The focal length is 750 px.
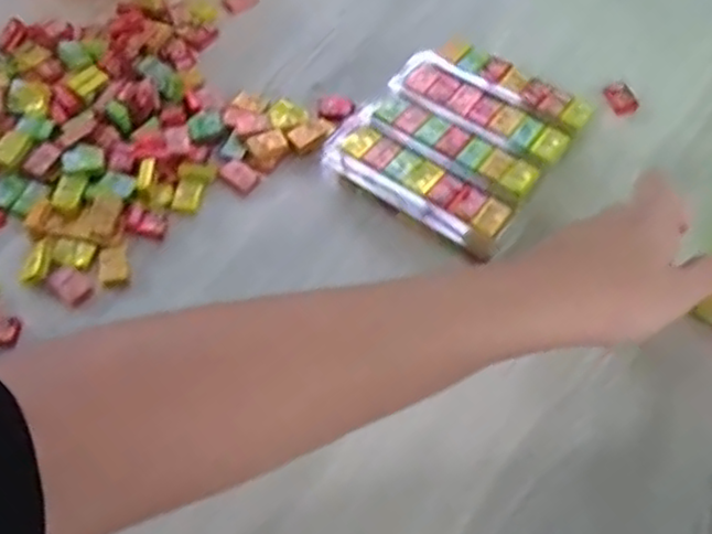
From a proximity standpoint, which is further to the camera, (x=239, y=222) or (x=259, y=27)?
(x=259, y=27)

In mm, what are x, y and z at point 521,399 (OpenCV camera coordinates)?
(97, 78, 437)

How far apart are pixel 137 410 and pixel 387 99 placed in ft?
0.99

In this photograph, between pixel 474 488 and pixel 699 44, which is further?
pixel 699 44

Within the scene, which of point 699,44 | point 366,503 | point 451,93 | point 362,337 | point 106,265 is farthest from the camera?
point 699,44

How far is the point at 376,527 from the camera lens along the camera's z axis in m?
0.40

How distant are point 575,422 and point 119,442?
255mm

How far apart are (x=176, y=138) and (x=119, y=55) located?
3.52 inches

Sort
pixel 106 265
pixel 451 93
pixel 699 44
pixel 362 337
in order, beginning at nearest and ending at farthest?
pixel 362 337, pixel 106 265, pixel 451 93, pixel 699 44

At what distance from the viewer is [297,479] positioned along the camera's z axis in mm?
406

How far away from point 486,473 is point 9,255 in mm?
335

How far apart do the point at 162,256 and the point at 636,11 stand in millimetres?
465

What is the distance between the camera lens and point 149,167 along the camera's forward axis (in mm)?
511

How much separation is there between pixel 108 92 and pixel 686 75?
45.5 centimetres

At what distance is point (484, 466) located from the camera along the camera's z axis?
0.41 m

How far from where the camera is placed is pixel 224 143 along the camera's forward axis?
0.55m

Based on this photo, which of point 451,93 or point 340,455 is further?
point 451,93

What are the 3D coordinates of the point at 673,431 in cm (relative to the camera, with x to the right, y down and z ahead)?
(18.3, 9.5, 43.1)

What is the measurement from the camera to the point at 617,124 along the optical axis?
575 millimetres

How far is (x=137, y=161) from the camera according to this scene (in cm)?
52.2

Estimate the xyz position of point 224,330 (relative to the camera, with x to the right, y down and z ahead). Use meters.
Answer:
(-0.058, 0.028, 0.327)

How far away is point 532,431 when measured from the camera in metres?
0.43

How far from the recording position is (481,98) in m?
0.53
